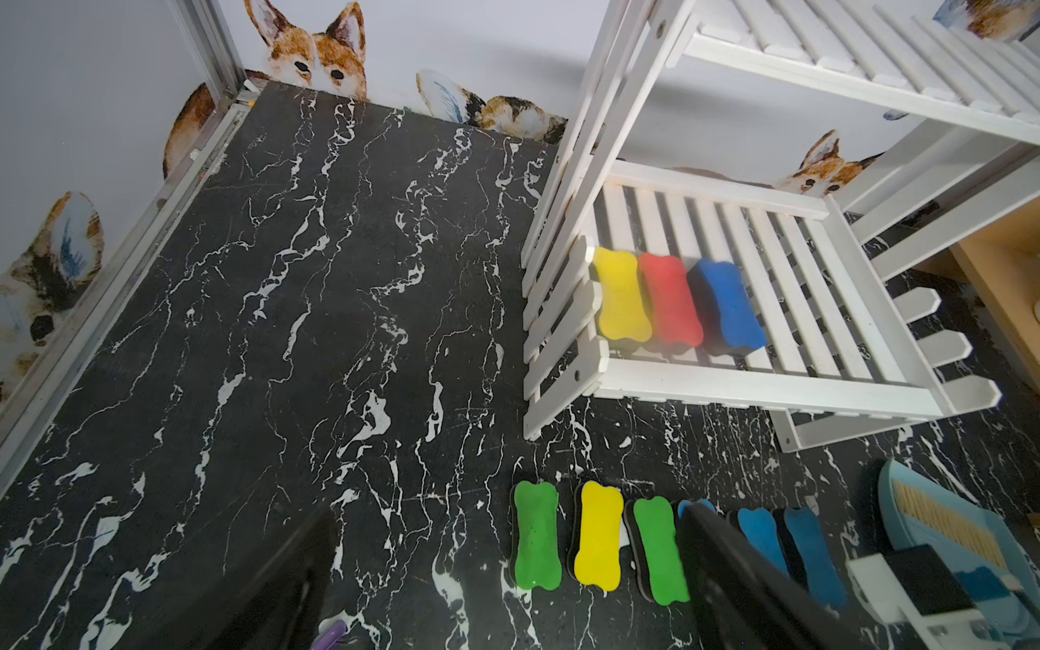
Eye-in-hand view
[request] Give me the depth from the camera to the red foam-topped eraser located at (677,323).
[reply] approximately 24.5 centimetres
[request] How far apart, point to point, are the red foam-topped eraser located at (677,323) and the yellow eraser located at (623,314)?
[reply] approximately 3.9 centimetres
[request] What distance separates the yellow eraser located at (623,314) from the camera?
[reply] approximately 24.1 centimetres
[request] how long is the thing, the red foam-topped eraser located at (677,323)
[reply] approximately 6.6 centimetres
